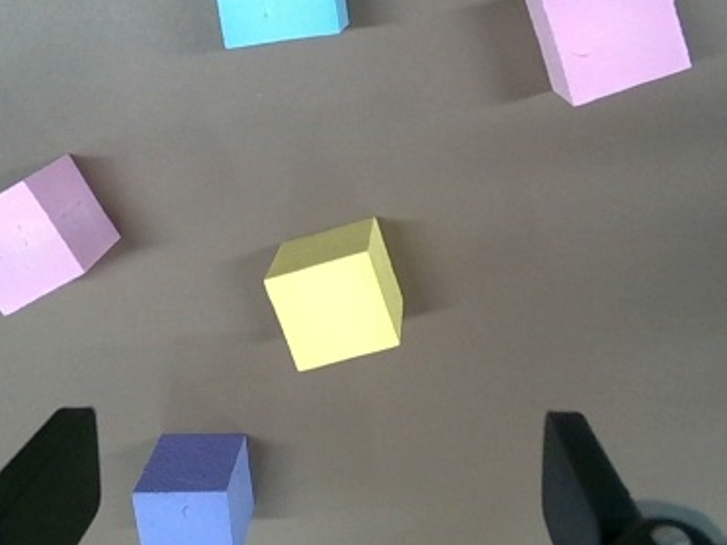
EE-frame vertical error the purple cube: Down 7 inches.
L/R offset from the jaws to the purple cube: Left 4 inches.
jaw tips to the yellow block forward along the tool axis: 10 inches.
remaining gripper advance to the purple cube: 11 inches.
